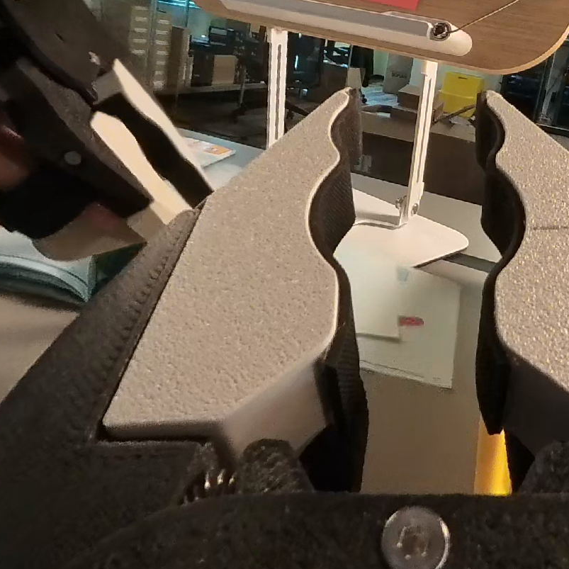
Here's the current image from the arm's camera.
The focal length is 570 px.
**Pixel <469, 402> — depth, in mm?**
273 mm

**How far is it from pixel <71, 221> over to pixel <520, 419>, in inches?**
8.8 in

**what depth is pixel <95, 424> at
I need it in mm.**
76 mm

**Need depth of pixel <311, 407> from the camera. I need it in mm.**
77 mm

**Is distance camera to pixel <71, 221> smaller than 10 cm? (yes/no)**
No

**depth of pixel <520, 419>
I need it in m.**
0.074 m

